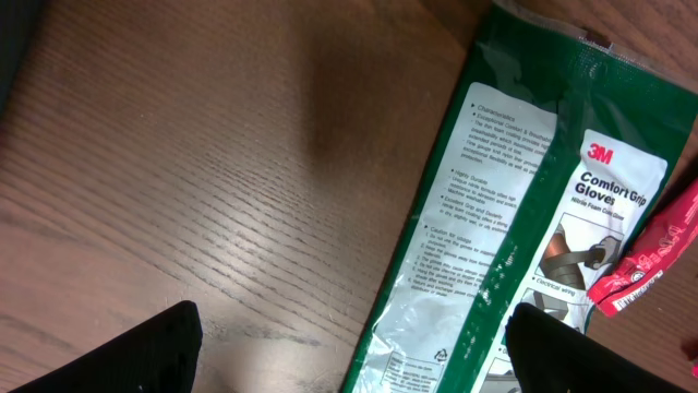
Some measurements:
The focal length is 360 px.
[request] You're trying to reach the red crinkled plastic snack packet at (668,236). Move left or right?
[reply] right
[request] camera to the red crinkled plastic snack packet at (668,236) distance pls
In centimetres, please. No need to be exact.
[reply] 20
